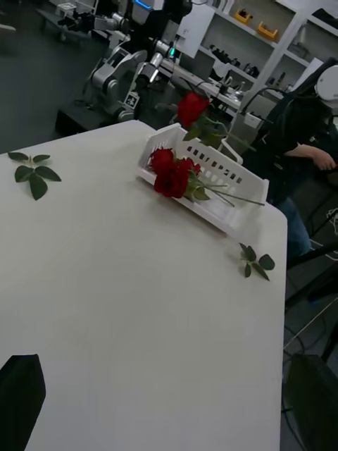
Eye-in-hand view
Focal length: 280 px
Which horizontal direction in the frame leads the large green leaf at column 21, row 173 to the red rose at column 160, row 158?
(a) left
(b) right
b
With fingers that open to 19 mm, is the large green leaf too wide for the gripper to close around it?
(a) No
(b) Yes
b
